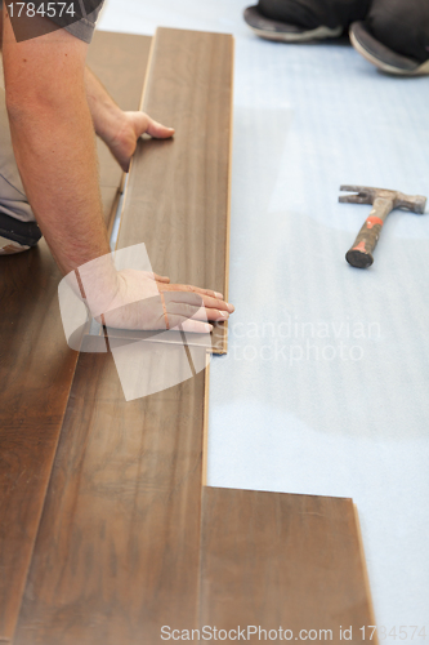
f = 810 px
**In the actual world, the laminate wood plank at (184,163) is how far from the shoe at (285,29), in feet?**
3

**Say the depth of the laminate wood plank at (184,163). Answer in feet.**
5

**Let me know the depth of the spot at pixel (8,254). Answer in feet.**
5

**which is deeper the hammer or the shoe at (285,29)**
shoe

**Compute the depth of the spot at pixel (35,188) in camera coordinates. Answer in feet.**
4

